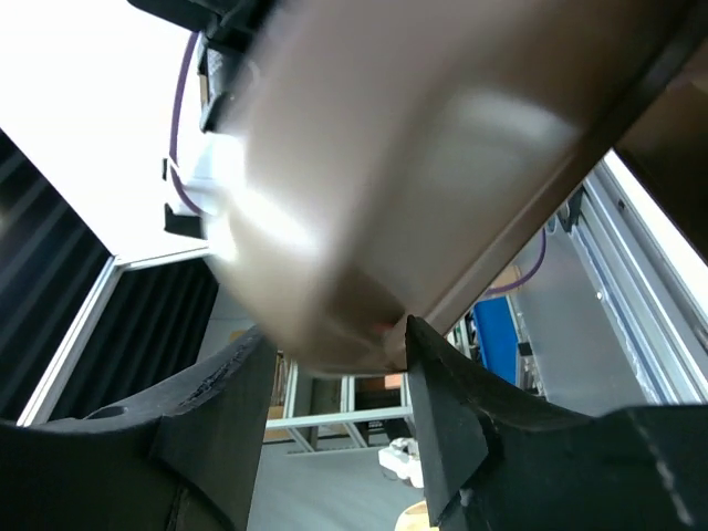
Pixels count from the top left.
1. the camera and the spot at (268, 218) less than 7.8 inches apart?
yes
2. What's the difference between how far the spot at (321, 428) is and how far the spot at (123, 165) is from the camera? In inches, please.
37.2 inches
3. the spot at (114, 284) vs the spot at (349, 170), which is further away
the spot at (114, 284)
